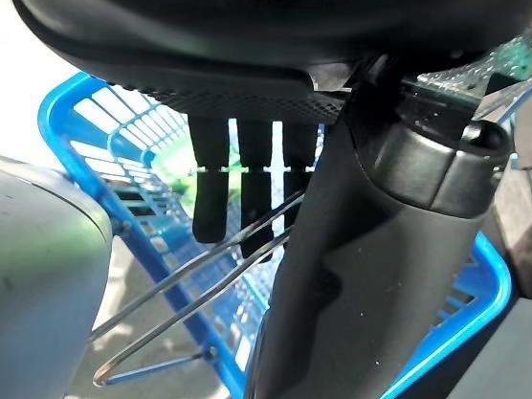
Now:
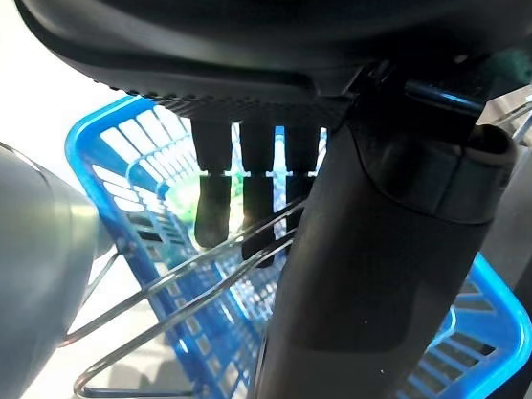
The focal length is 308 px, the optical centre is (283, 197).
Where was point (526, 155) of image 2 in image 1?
hidden
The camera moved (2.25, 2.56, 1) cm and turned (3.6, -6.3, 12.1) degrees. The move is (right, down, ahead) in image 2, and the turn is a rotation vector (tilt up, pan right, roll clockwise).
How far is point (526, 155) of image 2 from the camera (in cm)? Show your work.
In image 1: hidden, so can't triangulate
Depth ≈ 71.0 cm
